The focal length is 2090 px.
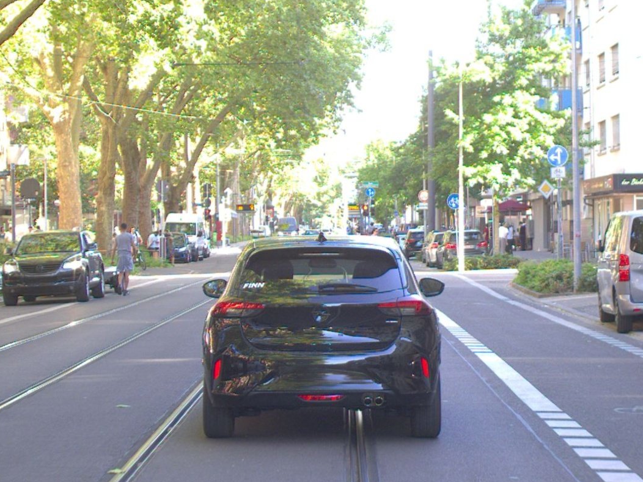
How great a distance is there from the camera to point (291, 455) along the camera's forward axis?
14042mm

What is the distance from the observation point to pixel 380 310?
14099mm

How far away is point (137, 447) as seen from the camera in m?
14.6

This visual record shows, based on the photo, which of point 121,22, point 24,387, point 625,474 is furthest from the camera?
point 121,22

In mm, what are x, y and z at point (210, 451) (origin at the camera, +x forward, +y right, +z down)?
(14163, -749, 1417)

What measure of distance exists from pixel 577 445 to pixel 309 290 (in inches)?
90.6

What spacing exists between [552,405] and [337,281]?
15.0 ft

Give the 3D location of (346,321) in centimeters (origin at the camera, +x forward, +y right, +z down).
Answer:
(1407, 17, 54)

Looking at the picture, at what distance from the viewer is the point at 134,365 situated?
23100 mm

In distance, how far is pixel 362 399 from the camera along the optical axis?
14.0 metres

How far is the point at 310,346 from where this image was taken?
1411cm

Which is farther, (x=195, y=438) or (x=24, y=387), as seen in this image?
(x=24, y=387)

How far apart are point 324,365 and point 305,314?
0.36 metres

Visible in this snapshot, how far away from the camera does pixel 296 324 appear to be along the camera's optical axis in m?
14.1

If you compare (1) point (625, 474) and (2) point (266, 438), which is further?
(2) point (266, 438)

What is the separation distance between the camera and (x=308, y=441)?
14917mm

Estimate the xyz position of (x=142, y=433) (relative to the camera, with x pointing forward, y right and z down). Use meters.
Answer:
(15.57, -1.33, 1.42)

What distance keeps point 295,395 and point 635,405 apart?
5.24 metres

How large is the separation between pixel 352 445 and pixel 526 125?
6428 centimetres

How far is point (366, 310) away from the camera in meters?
14.1

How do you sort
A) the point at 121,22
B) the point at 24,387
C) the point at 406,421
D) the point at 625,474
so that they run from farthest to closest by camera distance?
the point at 121,22 > the point at 24,387 > the point at 406,421 > the point at 625,474

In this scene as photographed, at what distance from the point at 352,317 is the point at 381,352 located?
31 cm
